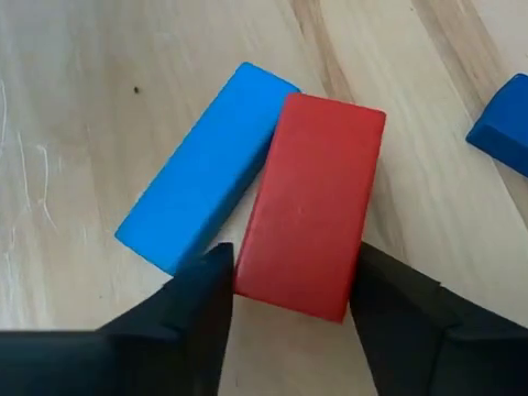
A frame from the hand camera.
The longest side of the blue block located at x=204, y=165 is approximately 0.074m.
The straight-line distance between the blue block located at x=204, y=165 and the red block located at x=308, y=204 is 0.041m.
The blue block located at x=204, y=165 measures 0.027m across.
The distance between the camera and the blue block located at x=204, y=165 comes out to 0.116m.
